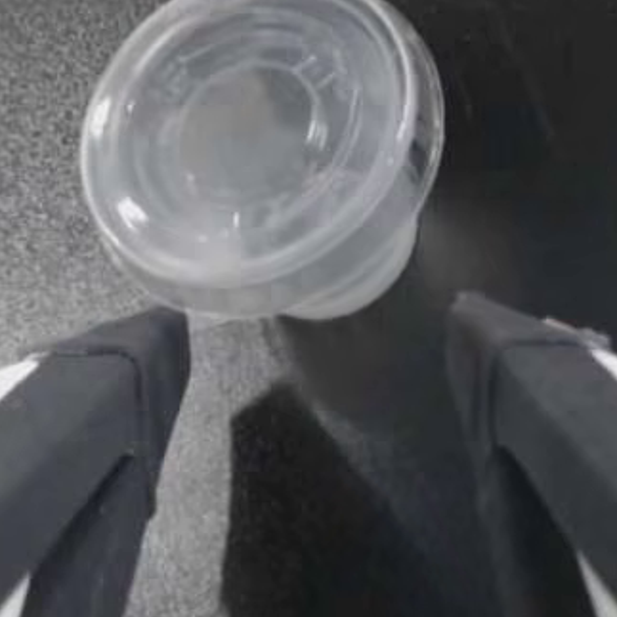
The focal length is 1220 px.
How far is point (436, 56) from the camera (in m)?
0.17
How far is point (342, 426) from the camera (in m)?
0.16
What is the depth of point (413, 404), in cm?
15.7
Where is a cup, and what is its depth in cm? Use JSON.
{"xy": [260, 138], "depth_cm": 13.8}
